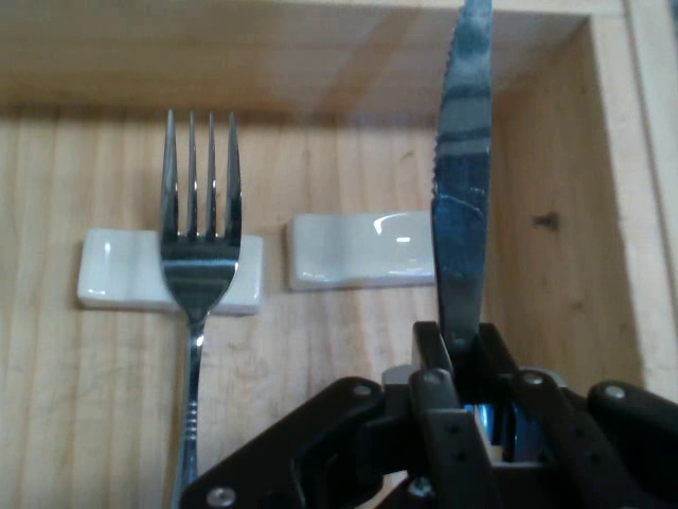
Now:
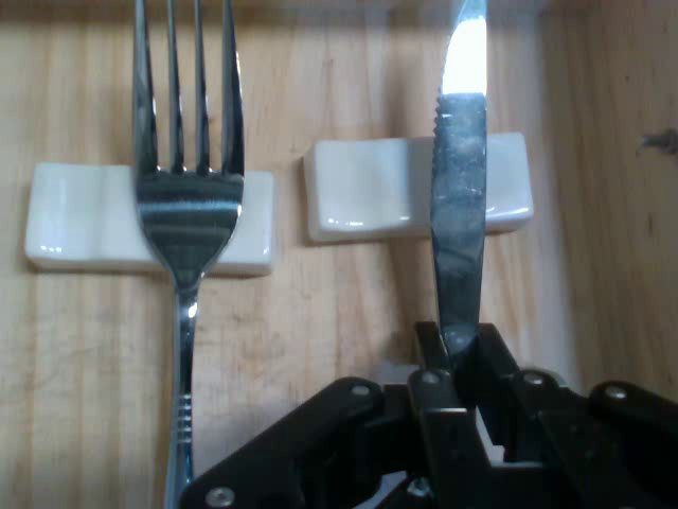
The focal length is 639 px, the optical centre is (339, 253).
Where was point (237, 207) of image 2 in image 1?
[235, 263]
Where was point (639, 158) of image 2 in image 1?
[535, 232]
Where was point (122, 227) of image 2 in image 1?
[149, 276]
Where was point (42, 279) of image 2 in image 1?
[86, 314]
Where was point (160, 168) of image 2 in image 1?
[179, 233]
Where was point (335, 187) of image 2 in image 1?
[309, 248]
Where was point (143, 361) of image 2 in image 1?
[160, 378]
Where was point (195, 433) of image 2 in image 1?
[198, 434]
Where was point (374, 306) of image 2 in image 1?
[338, 340]
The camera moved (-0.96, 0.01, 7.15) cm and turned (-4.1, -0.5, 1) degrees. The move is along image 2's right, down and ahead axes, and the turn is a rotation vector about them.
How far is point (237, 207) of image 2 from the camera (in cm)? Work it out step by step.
Same point in image 1: (235, 263)
Lens distortion: small
Corrected for the turn = (235, 263) rotated by (4.1, 0.5, -1) degrees = (240, 219)
Parallax in y = 219 - 207 = 12 px
Pixels from centre = 219 - 253 = -34 px
Depth = (focal length · move down - pixels from centre · move ahead) / parallax = (639 · 0.01 - (-34) · 7.15) / 12 = (6.39 - (-243.1)) / 12 = 249.49 / 12 = 20.8 cm
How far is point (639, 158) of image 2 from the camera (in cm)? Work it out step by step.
Same point in image 1: (535, 232)
Lens distortion: small
Corrected for the turn = (535, 232) rotated by (4.1, 0.5, -1) degrees = (541, 182)
Parallax in x = 541 - 639 = -98 px
Pixels from centre = 541 - 339 = 202 px
Depth = (focal length · move right - pixels from centre · move ahead) / parallax = (639 · (-0.96) - 202 · 7.15) / (-98) = (-613.44 - 1444.3) / (-98) = -2057.74 / (-98) = 21.0 cm
